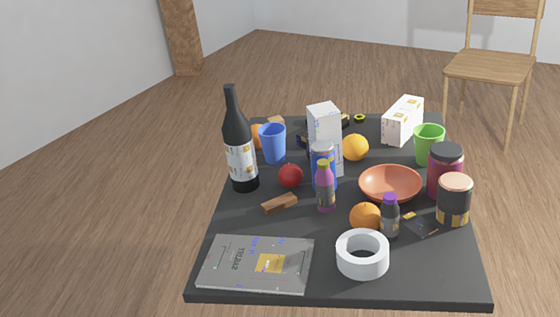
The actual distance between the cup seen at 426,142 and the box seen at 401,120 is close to 13 cm.
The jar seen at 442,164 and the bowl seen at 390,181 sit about 18 cm from each other.
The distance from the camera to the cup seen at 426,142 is 132 cm.
